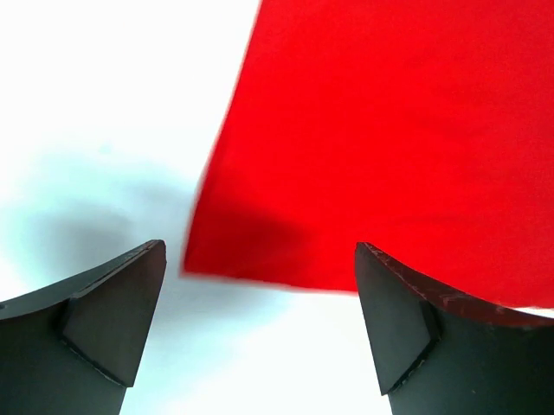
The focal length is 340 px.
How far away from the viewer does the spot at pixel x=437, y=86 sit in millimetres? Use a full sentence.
From the lens, the spot at pixel x=437, y=86 is about 216 millimeters away.
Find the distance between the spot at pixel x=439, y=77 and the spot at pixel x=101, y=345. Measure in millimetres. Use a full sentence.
The distance separating the spot at pixel x=439, y=77 and the spot at pixel x=101, y=345 is roughly 232 millimeters.
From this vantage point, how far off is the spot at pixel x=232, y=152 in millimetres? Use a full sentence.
Along the camera's viewing axis, the spot at pixel x=232, y=152 is 200 millimeters out.
